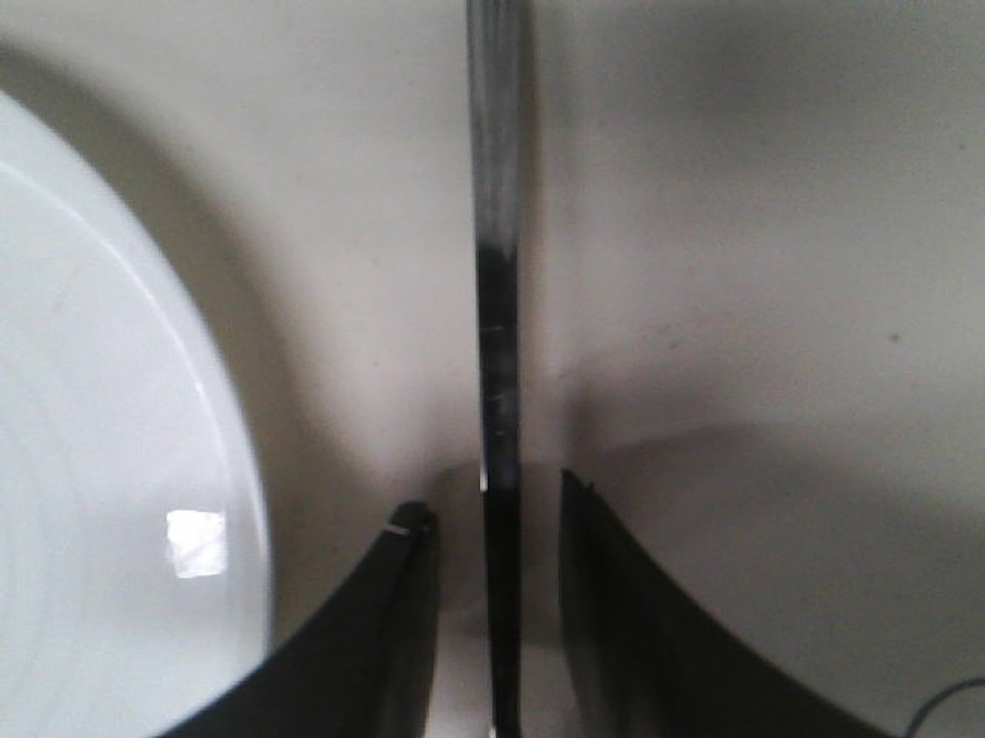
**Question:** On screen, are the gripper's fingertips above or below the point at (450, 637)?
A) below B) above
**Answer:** B) above

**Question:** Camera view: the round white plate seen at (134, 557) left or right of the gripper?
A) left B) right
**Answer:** A) left

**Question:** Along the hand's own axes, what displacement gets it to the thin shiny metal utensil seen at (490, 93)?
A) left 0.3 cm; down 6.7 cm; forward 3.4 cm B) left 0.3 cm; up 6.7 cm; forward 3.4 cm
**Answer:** B) left 0.3 cm; up 6.7 cm; forward 3.4 cm

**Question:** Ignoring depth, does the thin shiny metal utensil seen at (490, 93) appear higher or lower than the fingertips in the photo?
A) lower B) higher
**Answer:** B) higher

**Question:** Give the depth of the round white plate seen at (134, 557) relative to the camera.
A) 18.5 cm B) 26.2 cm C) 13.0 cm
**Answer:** C) 13.0 cm

